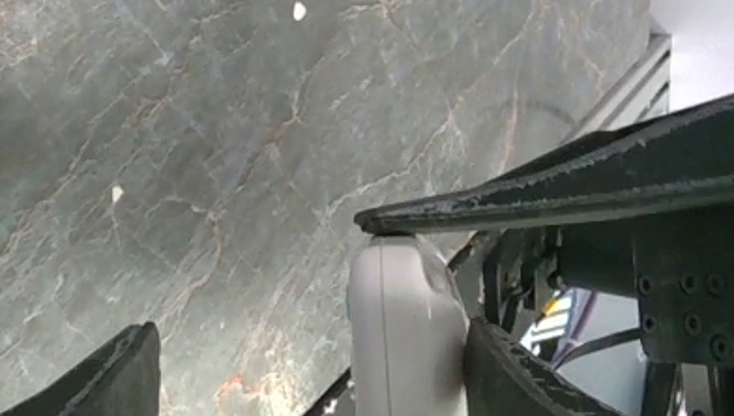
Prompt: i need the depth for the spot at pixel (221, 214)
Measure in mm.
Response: approximately 260 mm

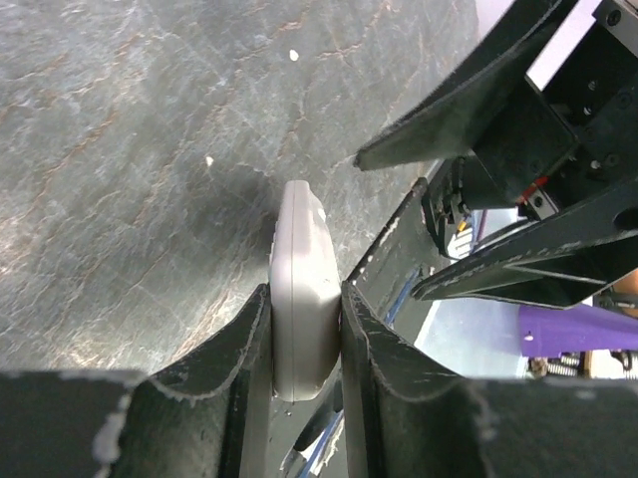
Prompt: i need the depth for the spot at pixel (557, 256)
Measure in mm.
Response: approximately 176 mm

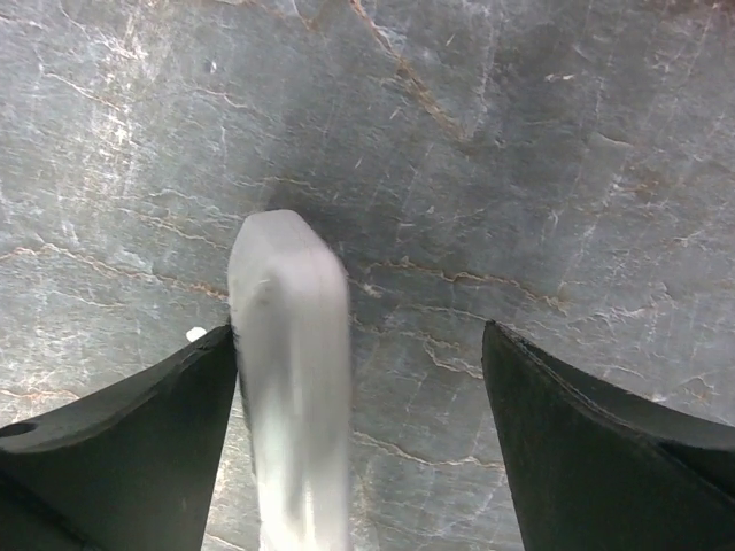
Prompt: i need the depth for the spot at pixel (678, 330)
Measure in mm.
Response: approximately 163 mm

